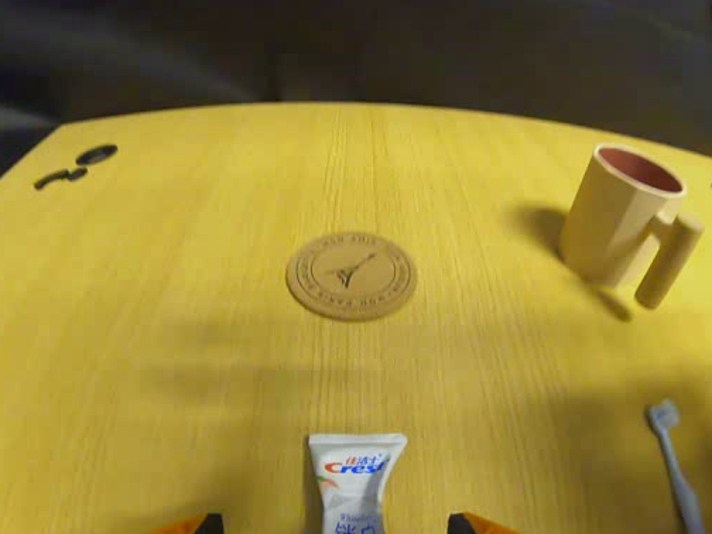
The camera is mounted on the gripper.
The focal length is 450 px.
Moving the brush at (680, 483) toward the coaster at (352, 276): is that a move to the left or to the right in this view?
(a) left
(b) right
(a)
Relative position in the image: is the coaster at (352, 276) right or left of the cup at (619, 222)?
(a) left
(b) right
(a)
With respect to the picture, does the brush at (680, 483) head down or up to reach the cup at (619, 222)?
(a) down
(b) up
(b)
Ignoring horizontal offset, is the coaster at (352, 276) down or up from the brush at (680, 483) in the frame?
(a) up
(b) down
(a)
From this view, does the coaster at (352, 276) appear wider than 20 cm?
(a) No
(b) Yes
(a)
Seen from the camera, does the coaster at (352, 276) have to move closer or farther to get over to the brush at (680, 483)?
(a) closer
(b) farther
(a)
